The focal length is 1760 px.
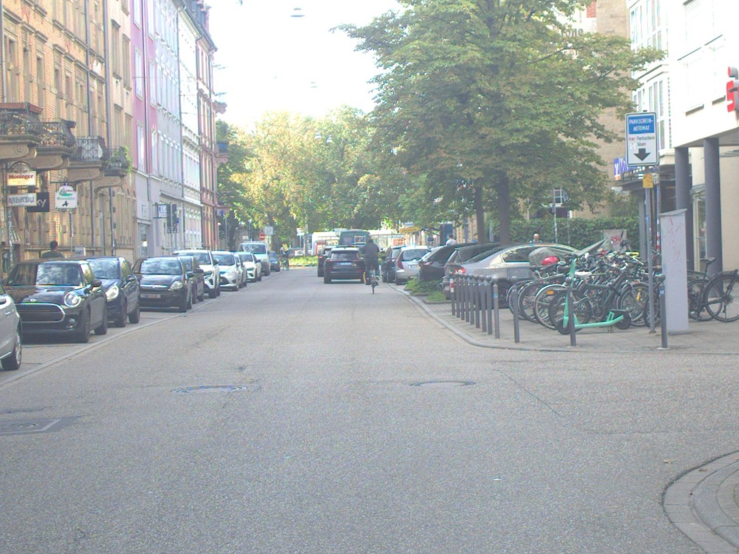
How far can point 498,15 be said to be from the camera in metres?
44.6

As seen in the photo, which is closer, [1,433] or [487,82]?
[1,433]

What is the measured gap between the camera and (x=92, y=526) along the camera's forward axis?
9840 mm

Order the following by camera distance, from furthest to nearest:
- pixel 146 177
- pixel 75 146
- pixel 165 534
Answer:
pixel 146 177, pixel 75 146, pixel 165 534

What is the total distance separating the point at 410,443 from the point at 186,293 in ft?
110

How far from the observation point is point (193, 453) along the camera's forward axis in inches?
514

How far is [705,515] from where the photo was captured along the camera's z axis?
32.9ft

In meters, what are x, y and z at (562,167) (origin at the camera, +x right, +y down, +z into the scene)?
(4.88, -2.75, 44.73)

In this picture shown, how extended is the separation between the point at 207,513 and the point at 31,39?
4157cm

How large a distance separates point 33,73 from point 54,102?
3.12 m

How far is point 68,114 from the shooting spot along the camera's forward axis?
5571cm

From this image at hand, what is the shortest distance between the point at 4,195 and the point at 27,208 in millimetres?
2245

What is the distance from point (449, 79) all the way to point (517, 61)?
2531mm

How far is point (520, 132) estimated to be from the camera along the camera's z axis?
43929mm

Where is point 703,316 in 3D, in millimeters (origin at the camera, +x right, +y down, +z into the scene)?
(4684, 557, 24830)

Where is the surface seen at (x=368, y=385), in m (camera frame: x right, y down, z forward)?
(-0.01, 1.14, 18.74)

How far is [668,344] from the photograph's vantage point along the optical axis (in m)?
24.0

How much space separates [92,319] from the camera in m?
30.0

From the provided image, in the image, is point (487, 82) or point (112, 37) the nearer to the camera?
point (487, 82)

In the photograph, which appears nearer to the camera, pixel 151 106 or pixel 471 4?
pixel 471 4

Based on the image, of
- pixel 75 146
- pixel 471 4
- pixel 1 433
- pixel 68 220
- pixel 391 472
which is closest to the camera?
pixel 391 472

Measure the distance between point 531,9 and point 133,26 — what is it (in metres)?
30.6

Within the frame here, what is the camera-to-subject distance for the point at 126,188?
69050mm
